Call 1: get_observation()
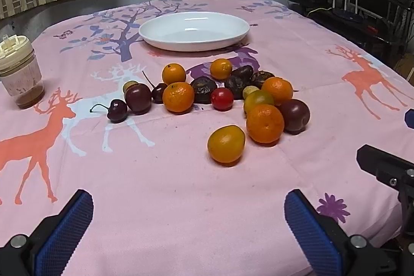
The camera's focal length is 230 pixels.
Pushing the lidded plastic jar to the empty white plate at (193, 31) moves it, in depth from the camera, farther
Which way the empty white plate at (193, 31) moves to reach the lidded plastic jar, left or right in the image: left.
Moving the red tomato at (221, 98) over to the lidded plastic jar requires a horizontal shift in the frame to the left.
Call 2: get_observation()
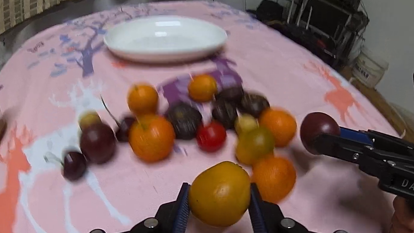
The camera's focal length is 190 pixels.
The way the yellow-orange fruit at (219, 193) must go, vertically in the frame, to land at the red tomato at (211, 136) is up.
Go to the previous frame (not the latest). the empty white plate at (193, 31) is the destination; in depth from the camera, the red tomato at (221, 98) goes farther
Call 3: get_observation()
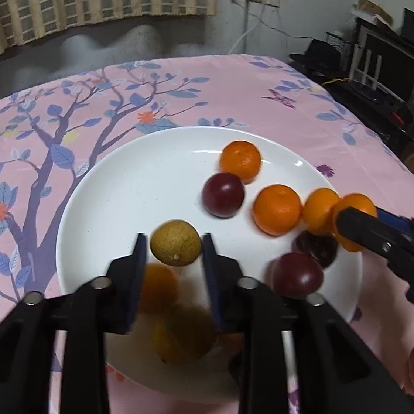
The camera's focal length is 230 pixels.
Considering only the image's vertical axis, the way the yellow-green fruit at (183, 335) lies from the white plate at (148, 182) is down.
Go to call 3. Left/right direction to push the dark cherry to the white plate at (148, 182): left.
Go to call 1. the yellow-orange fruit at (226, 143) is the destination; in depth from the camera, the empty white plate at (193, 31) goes closer
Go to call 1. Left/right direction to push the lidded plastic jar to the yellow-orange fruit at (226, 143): right.
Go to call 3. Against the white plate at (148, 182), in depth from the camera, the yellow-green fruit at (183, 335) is closer.
